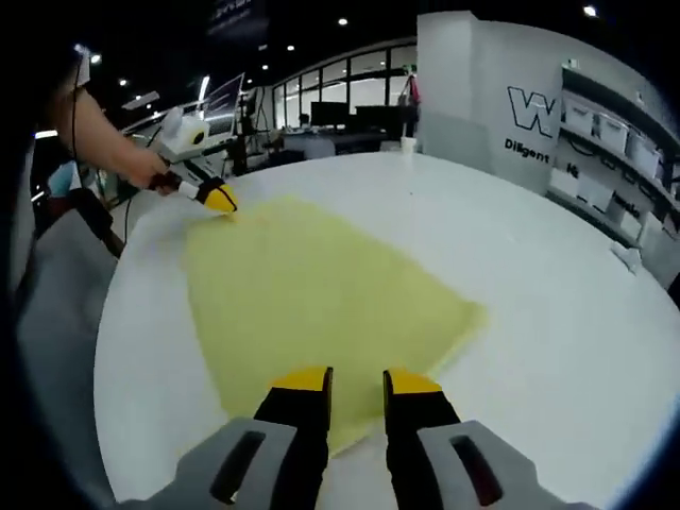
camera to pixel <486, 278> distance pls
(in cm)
22.2
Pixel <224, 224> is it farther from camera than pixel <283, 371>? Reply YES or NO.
YES.
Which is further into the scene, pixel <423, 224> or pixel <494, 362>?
pixel <423, 224>
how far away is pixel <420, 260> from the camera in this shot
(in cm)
24.6
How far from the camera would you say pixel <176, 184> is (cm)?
24.7
